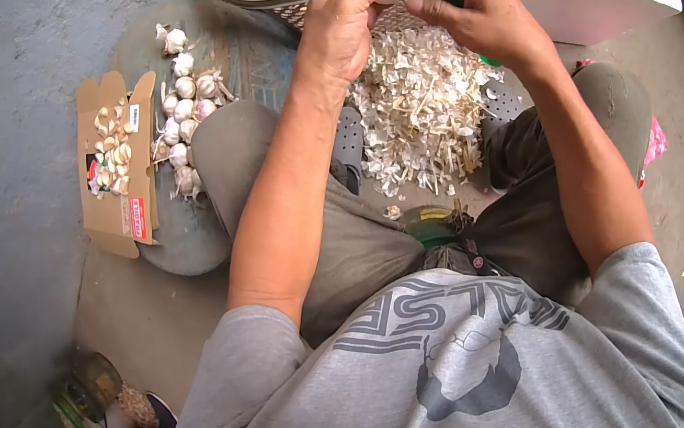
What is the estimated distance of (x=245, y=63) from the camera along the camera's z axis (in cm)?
52.4

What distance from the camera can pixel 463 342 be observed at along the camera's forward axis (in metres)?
0.246

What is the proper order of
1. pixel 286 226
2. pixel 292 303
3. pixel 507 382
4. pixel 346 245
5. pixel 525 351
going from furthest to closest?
pixel 346 245
pixel 292 303
pixel 286 226
pixel 525 351
pixel 507 382

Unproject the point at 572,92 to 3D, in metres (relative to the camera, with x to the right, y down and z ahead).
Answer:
(0.194, -0.109, 0.209)

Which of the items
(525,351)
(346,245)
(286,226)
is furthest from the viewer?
(346,245)

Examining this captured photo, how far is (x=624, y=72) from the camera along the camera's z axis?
0.779 feet

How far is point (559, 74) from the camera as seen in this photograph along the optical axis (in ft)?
0.663

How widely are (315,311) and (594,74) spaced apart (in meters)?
0.454

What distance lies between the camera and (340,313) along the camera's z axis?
0.402 metres

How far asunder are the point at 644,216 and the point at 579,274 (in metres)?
0.128

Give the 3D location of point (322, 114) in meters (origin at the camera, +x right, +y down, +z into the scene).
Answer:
(-0.019, -0.088, 0.276)

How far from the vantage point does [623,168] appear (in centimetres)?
21.6

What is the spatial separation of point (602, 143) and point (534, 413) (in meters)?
0.240

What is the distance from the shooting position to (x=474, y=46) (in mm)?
225

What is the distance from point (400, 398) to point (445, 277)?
179mm

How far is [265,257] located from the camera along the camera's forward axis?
0.310 meters

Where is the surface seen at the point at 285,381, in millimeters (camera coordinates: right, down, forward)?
(-52, 139, 241)

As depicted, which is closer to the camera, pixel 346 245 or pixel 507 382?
pixel 507 382

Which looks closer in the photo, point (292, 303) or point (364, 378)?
point (364, 378)

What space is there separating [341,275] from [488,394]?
0.226 m

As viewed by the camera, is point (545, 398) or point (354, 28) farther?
point (354, 28)

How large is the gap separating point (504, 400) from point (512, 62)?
27.0 cm

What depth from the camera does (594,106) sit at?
0.873ft
